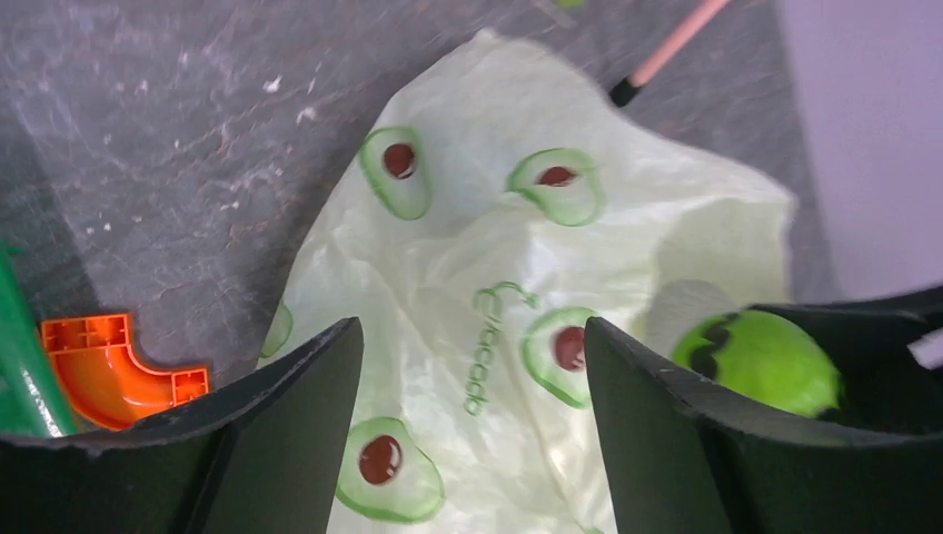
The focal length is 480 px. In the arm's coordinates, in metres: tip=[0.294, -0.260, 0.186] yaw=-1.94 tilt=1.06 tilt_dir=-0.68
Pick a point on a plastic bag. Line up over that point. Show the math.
Plastic bag: at (522, 217)
Where the gripper would land: (339, 322)
Error right in the picture ≈ 0.061 m
Error up in the picture ≈ 0.053 m
Picture right, in the arm's axes = (cos(yaw), sin(yaw)) = (cos(-1.94), sin(-1.94)) = (-0.361, -0.933)
Picture up, in the arm's axes = (-sin(yaw), cos(yaw)) = (0.933, -0.361)
Move = error right * picture right + error up * picture up = 0.061 * (-0.361, -0.933) + 0.053 * (0.933, -0.361) = (0.027, -0.076) m
Goal = tip + move = (0.294, -0.260) + (0.027, -0.076) = (0.321, -0.336) m
Length of the move = sqrt(0.027^2 + (-0.076)^2) = 0.081 m
Lined up before moving (within 0.02 m)? 0.081 >= 0.02, so no
